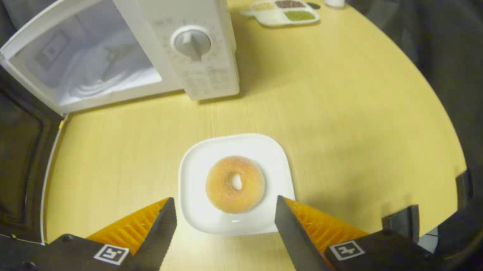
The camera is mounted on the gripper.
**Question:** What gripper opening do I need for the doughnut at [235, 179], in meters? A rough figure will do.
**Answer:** 0.07 meters

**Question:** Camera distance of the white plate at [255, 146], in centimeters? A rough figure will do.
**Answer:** 26 centimeters

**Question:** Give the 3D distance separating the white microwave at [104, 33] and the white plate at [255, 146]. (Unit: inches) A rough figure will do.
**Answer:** 18 inches

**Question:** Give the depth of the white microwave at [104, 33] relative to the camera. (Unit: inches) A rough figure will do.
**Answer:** 15 inches

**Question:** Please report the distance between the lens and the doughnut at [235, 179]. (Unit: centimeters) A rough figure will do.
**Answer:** 24 centimeters

